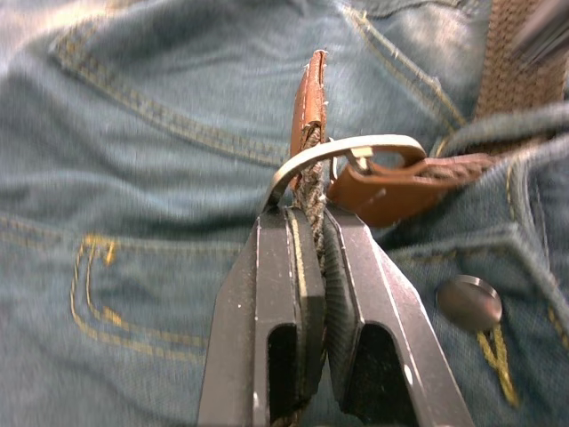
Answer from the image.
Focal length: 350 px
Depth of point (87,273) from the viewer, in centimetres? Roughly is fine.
13

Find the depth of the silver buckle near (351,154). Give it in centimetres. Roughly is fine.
8

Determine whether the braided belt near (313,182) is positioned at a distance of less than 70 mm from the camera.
no

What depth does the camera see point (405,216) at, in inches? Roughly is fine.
4

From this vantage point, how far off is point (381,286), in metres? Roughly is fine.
0.06

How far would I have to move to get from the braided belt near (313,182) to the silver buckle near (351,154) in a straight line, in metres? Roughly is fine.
0.01

